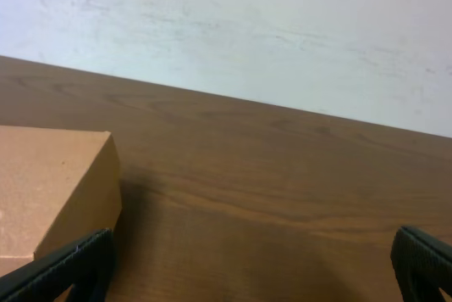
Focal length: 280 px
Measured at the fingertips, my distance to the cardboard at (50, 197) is 15.0 cm.
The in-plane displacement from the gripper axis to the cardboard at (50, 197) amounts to 12.7 cm to the left and 3.1 cm down.
